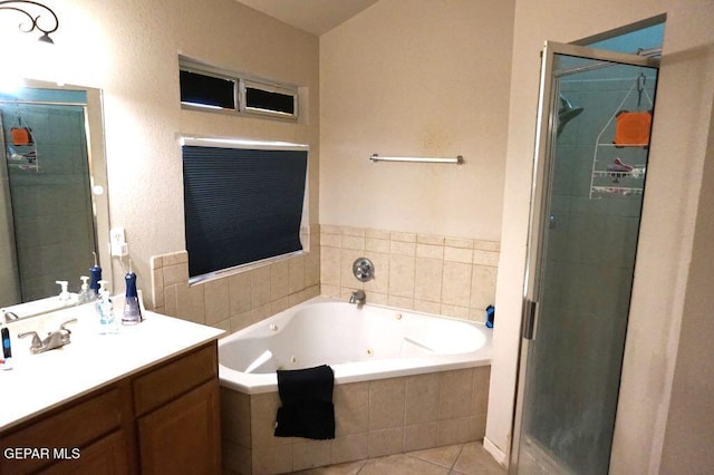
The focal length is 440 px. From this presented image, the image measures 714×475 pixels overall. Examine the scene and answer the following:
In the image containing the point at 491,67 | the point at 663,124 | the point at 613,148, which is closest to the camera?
the point at 663,124

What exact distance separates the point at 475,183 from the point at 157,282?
2051 millimetres

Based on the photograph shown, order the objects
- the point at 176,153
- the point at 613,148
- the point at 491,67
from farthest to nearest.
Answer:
the point at 491,67 → the point at 176,153 → the point at 613,148

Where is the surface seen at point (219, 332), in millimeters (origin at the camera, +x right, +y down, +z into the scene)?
(-597, 413, 1911)

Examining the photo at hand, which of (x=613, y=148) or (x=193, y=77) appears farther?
(x=193, y=77)

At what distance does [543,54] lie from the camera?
1.43 meters

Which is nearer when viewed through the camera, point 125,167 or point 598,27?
point 598,27

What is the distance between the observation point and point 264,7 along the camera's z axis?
2.75m

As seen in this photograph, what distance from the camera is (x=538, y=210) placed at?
1525 mm

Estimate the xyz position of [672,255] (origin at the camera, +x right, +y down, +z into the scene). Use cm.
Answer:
(103, 6, 144)

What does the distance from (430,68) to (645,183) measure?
1.85 meters

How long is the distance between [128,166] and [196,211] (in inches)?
20.9

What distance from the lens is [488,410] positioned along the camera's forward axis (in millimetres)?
2514

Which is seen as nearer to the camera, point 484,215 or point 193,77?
point 193,77

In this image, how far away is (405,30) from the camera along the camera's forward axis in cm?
307

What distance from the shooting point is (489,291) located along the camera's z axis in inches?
118

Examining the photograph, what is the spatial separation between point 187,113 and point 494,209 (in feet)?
6.48

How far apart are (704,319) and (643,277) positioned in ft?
0.79

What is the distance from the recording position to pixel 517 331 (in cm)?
229

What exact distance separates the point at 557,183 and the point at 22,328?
220cm

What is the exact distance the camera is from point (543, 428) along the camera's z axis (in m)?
2.00

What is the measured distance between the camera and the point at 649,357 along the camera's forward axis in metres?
1.53

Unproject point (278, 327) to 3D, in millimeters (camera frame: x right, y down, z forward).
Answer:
(-544, 622, 3055)
